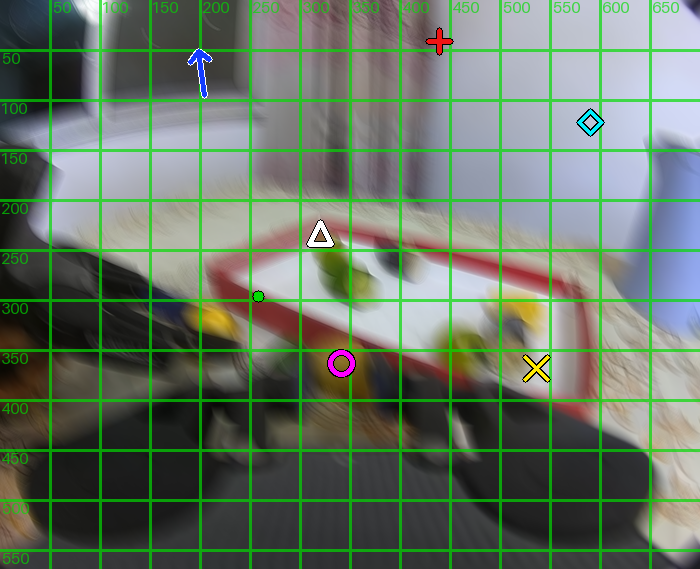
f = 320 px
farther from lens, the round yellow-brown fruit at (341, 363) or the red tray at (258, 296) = red tray
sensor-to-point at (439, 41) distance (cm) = 103
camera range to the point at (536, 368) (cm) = 21
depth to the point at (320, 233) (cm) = 41
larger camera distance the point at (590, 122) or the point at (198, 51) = point at (198, 51)
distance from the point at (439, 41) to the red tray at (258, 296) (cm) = 133
